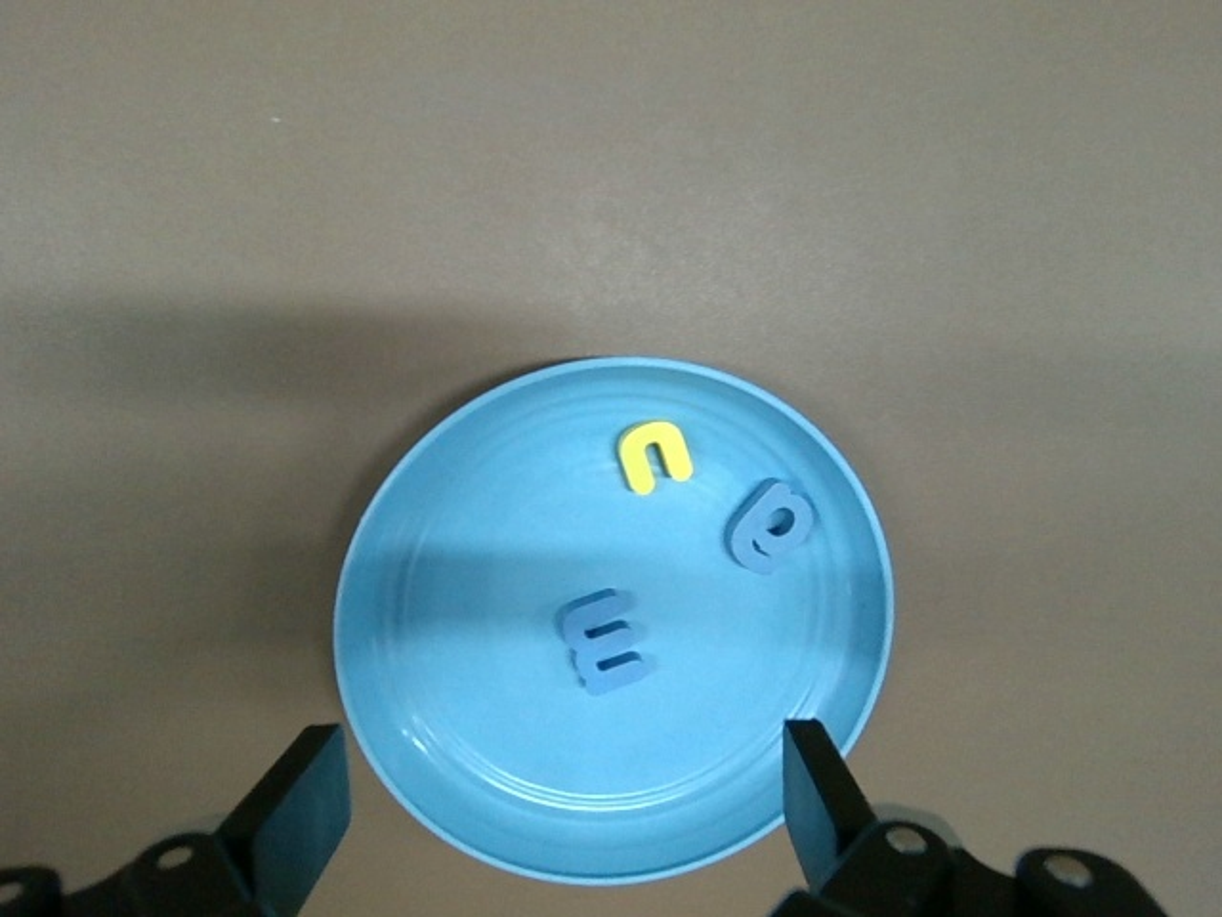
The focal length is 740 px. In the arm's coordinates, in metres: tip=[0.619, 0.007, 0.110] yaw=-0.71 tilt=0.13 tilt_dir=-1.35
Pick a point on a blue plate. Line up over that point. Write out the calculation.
Blue plate: pixel (422, 631)
Where the gripper would land: (552, 568)
Error right in the image ≈ -0.047 m
Error up in the image ≈ -0.021 m
Image right, in the arm's axes = (cos(yaw), sin(yaw)) = (cos(-0.71), sin(-0.71)) = (0.758, -0.652)
Image up, in the arm's axes = (-sin(yaw), cos(yaw)) = (0.652, 0.758)
Move = error right · image right + error up · image up = -0.047 · (0.758, -0.652) + (-0.021) · (0.652, 0.758) = (-0.049, 0.015) m
Goal = tip + move = (0.619, 0.007) + (-0.049, 0.015) = (0.570, 0.022) m
Length of the move = √((-0.049)² + 0.015²) = 0.051 m
Lined up already (within 0.02 m)? 0.051 ≥ 0.02, so no
